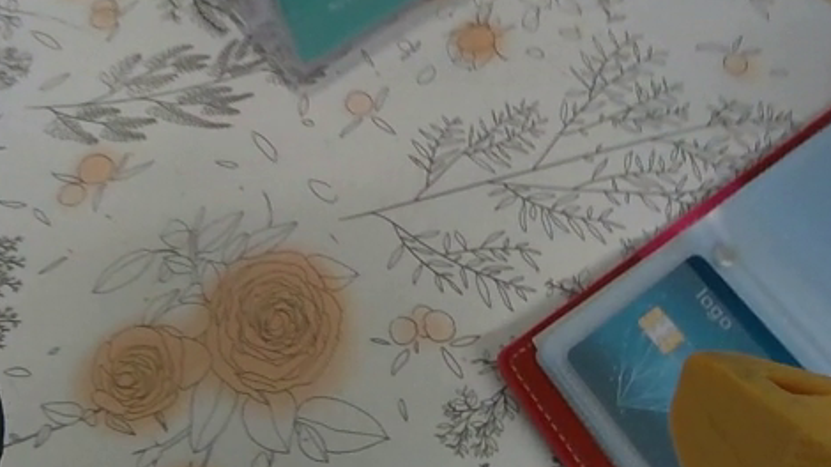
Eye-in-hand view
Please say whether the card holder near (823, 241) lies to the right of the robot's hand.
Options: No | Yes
Yes
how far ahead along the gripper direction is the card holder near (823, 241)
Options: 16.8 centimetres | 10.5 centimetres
10.5 centimetres
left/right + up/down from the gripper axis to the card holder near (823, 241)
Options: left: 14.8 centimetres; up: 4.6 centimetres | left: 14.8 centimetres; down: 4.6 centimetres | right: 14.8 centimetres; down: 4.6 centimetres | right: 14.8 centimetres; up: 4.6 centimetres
right: 14.8 centimetres; down: 4.6 centimetres
